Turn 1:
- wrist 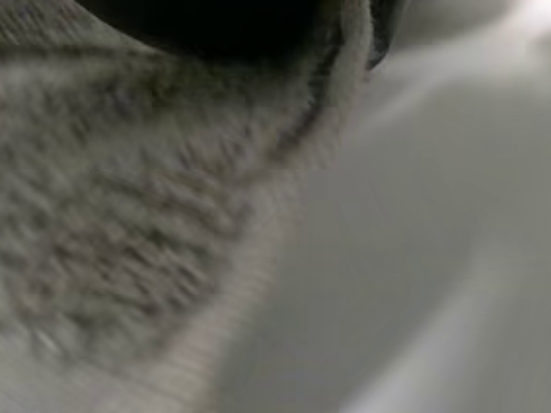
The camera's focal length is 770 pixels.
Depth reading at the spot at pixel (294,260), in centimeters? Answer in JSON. {"estimate_cm": 28.7}
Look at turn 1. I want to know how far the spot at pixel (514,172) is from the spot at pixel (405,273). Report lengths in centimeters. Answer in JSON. {"estimate_cm": 6.8}
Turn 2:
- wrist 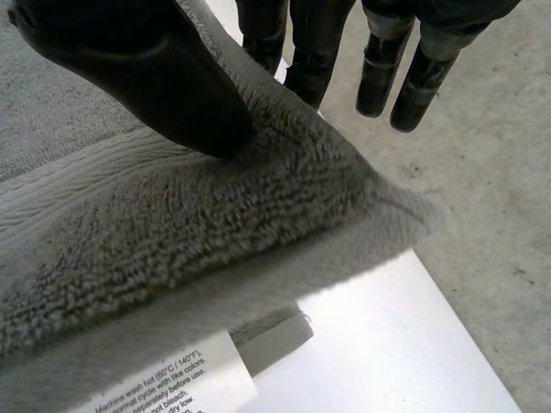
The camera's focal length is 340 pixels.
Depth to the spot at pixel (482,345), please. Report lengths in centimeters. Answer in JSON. {"estimate_cm": 49.5}
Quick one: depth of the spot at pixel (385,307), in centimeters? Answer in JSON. {"estimate_cm": 44.0}
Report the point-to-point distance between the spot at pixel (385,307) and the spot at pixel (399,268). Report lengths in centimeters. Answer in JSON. {"estimate_cm": 8.0}
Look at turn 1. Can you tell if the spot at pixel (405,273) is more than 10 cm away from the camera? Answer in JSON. {"estimate": true}
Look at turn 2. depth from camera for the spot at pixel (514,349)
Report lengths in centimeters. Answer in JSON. {"estimate_cm": 47.1}
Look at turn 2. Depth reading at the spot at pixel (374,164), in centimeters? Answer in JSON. {"estimate_cm": 58.6}
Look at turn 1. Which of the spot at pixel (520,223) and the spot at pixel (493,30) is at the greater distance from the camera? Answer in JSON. {"estimate": "spot at pixel (493,30)"}
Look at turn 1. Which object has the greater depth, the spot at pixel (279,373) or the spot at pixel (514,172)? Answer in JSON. {"estimate": "spot at pixel (514,172)"}
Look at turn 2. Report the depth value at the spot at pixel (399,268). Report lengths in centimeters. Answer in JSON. {"estimate_cm": 49.5}
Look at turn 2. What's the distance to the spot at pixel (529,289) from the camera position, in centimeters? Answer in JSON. {"estimate_cm": 45.8}
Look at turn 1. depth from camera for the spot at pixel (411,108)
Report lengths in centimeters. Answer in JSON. {"estimate_cm": 33.8}
